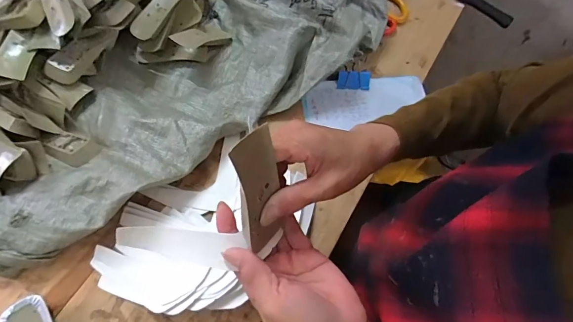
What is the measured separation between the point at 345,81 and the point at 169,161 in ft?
0.956

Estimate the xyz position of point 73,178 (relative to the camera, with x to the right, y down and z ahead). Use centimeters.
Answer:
(-26.0, 2.1, 41.3)

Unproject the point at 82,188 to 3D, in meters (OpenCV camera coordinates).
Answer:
(-0.248, 0.033, 0.411)

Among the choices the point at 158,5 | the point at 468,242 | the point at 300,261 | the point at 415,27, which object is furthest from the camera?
the point at 415,27

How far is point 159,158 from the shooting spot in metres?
0.430

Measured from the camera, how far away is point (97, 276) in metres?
0.406

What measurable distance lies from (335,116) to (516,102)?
232 mm

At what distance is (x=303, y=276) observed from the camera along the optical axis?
291mm

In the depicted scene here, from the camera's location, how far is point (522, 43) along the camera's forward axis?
845mm

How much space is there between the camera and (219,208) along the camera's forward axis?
29.3cm

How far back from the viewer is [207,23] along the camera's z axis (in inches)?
22.54

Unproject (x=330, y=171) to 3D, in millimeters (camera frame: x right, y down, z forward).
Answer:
(36, 8, 274)

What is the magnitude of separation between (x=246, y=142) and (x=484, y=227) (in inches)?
6.53

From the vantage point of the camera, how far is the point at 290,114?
51.6 centimetres

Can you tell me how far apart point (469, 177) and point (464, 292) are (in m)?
0.100

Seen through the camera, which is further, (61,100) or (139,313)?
(61,100)

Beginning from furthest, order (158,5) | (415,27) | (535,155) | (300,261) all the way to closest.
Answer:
1. (415,27)
2. (158,5)
3. (300,261)
4. (535,155)

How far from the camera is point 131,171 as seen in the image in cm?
41.0

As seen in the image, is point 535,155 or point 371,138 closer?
point 535,155

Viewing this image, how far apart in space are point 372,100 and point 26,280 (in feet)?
1.701

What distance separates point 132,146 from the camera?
1.428 ft

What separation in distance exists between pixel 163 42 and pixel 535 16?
0.831 metres
